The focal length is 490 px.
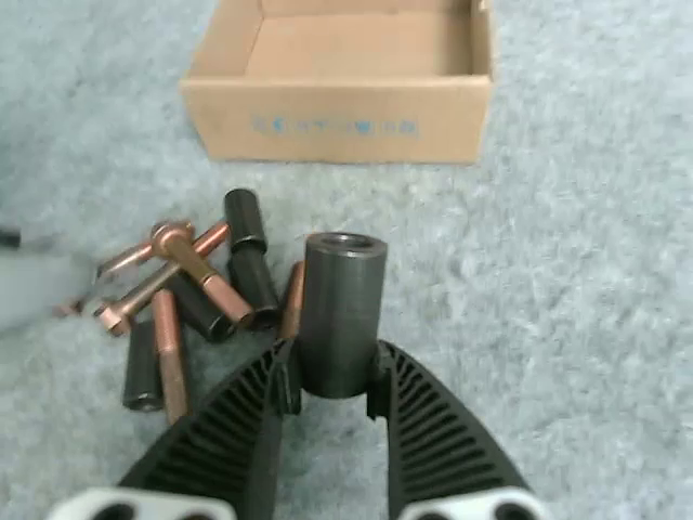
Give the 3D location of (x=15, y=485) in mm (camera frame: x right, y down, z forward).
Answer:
(-135, 88, 190)

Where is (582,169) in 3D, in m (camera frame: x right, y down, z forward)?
(0.115, -0.047, 0.252)

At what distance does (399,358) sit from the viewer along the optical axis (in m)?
0.118

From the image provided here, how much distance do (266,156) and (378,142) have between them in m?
0.063

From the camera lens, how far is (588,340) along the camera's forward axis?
7.93 inches

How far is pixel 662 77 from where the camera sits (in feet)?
0.935

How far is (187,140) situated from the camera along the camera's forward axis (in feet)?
0.953

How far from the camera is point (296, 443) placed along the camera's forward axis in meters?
0.189

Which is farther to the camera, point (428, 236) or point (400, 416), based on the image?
point (428, 236)

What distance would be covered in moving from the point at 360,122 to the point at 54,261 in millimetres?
142

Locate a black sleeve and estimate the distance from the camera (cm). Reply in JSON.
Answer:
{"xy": [343, 310], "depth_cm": 10.8}

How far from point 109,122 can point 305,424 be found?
23.1cm

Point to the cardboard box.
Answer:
[337, 74]

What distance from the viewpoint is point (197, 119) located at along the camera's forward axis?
0.818 feet

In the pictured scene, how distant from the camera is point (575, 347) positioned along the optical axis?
200 mm

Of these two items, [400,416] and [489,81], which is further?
[489,81]

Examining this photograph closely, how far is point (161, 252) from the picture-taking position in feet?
0.765

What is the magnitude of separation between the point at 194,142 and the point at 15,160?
0.110 metres

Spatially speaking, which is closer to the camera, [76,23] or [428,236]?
[428,236]
